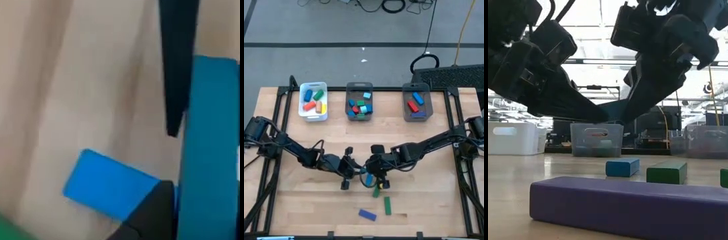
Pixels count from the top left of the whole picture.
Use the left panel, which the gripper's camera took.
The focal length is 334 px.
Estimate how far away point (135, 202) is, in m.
0.151
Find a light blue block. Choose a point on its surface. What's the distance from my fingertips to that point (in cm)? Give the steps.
Where the fingertips would meet: pixel (195, 192), depth ≈ 10.9 cm
Light blue block: pixel (107, 185), depth ≈ 15.3 cm
Ahead = object depth - fingertip depth = 15.3 - 10.9 = 4.4 cm
Right of the fingertips ≈ -3.6 cm
Down from the fingertips ≈ 0.4 cm
Straight-line distance = sqrt(ahead^2 + right^2 + down^2) = sqrt(4.4^2 + (-3.6)^2 + 0.4^2) = 5.7 cm
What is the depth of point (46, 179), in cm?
16.7
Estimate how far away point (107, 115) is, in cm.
17.6
